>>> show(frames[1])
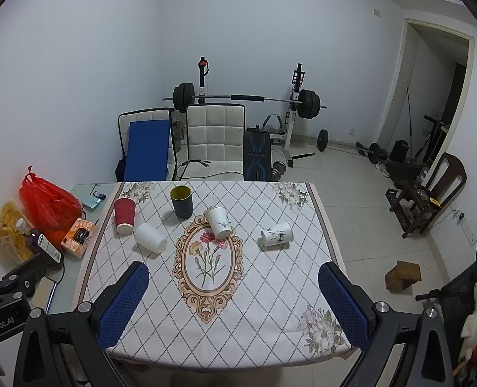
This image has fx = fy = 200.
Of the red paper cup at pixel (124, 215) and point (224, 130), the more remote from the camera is point (224, 130).
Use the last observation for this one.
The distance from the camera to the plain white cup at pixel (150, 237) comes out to 594 millimeters.
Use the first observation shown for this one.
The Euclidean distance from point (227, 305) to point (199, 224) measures 310 millimeters.
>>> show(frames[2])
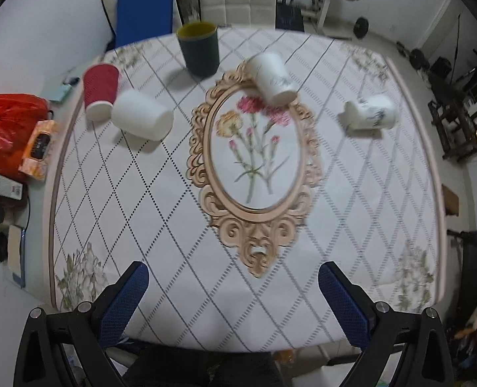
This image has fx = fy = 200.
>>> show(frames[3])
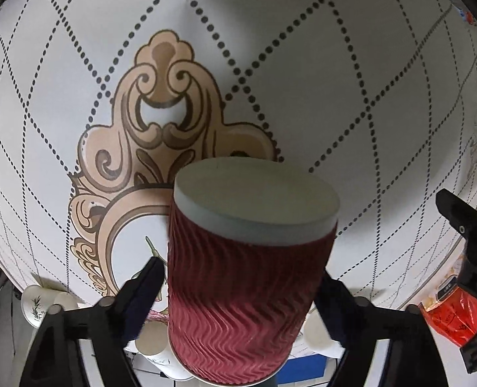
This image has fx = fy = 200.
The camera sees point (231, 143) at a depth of 100 millimeters.
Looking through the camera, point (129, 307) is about 69 millimeters away.
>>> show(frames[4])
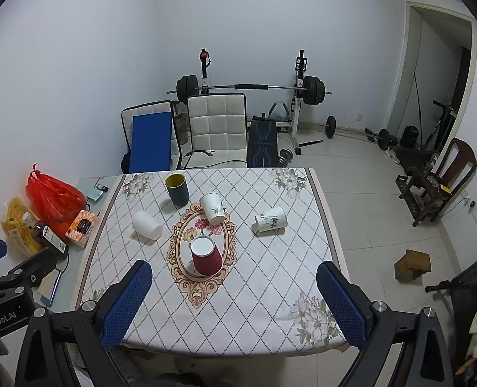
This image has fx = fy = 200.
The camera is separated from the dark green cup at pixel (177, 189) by 680 millimeters.
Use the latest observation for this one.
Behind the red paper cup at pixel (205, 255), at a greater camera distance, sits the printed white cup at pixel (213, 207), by 175 millimeters.
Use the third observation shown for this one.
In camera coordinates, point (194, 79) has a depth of 81 millimeters.
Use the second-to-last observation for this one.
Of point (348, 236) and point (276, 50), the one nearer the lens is point (276, 50).
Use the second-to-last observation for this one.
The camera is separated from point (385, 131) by 95 millimeters.
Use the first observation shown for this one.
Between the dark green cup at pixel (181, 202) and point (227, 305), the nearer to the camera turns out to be point (227, 305).
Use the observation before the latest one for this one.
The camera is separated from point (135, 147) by 97 millimeters.
